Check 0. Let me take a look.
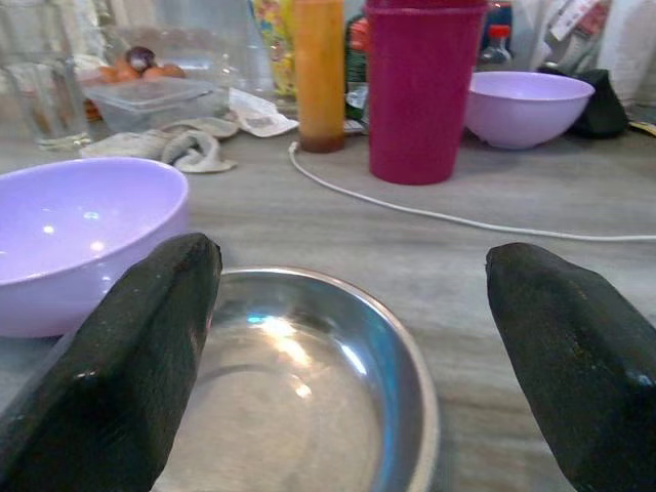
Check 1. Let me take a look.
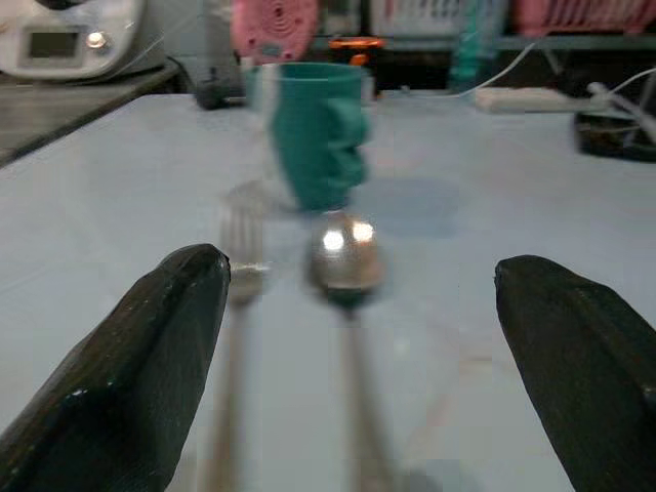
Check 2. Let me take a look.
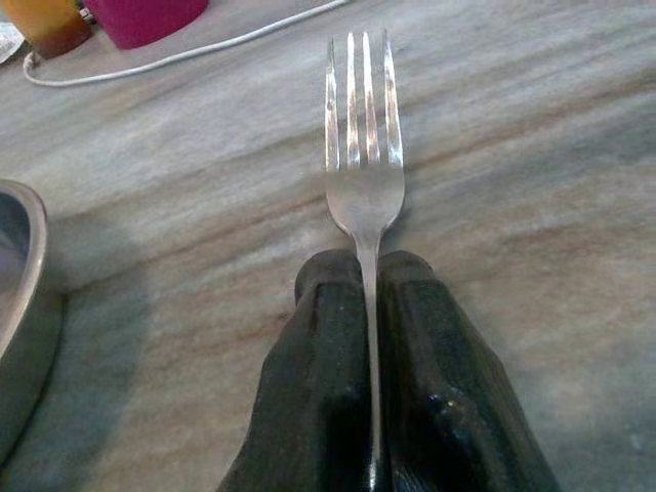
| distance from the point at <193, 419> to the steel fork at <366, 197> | 7.8 cm |
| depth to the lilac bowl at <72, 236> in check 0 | 26.9 cm |
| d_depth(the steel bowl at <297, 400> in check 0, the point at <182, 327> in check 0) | 10.8 cm |
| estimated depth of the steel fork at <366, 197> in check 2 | 13.0 cm |
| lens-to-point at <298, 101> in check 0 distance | 44.8 cm |
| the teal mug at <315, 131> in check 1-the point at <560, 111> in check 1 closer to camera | The teal mug at <315, 131> in check 1 |
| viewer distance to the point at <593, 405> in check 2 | 7.6 cm |
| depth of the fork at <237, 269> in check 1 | 24.3 cm |
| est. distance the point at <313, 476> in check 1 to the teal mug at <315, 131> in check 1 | 18.9 cm |
